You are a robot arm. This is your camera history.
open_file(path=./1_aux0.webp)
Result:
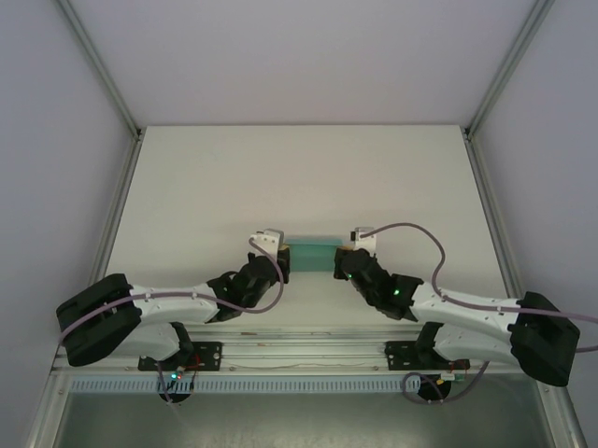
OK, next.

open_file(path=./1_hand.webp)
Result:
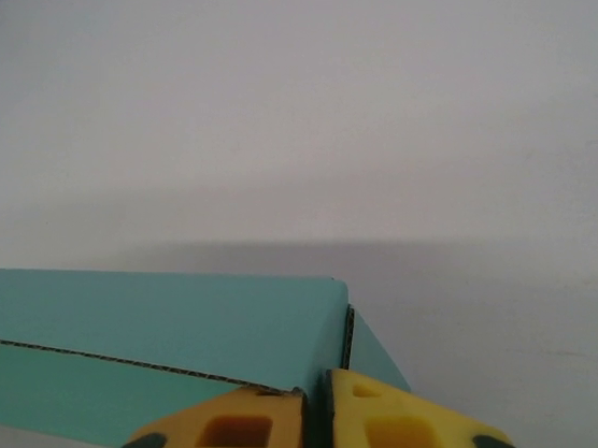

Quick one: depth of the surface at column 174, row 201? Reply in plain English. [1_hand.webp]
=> Roughly 0.308 metres from the viewpoint.
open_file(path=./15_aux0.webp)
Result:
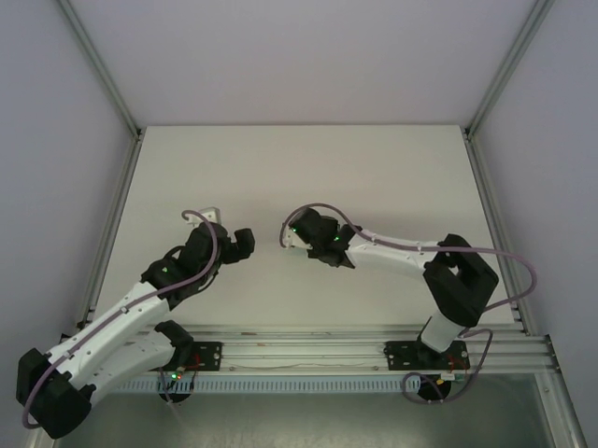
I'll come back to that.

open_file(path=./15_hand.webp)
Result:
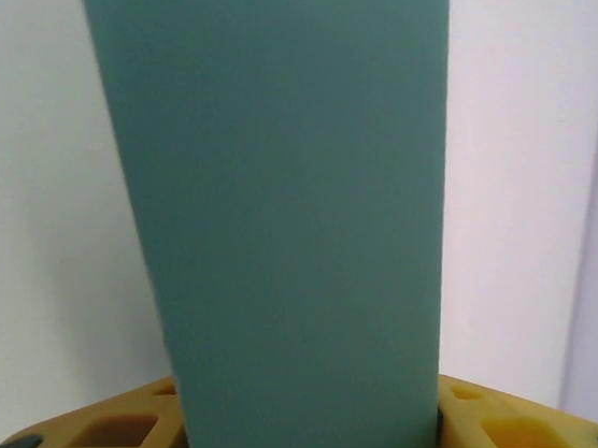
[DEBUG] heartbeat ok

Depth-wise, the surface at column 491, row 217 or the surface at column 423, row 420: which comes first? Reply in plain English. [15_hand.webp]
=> The surface at column 423, row 420 is nearer.
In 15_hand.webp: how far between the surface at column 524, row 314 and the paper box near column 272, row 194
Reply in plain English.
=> About 0.427 metres apart.
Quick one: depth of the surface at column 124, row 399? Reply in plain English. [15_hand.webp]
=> Looks like 0.078 metres.
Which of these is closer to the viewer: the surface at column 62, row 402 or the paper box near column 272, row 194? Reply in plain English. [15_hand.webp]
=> Should be the paper box near column 272, row 194.
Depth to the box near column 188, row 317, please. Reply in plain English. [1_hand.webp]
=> 0.109 metres from the camera.
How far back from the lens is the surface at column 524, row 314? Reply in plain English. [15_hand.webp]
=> Somewhere near 0.402 metres.
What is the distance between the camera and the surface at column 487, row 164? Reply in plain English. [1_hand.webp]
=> Its depth is about 0.230 metres.
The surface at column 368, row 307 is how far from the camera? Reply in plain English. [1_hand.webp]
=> Roughly 0.212 metres from the viewpoint.
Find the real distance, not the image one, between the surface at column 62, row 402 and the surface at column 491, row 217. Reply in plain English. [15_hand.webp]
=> I get 0.289 metres.
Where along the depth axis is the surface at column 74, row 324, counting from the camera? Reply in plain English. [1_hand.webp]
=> The camera is 0.119 metres from the surface at column 74, row 324.
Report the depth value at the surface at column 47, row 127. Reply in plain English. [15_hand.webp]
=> Approximately 0.118 metres.
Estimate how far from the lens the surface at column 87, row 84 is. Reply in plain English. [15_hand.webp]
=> Approximately 0.122 metres.
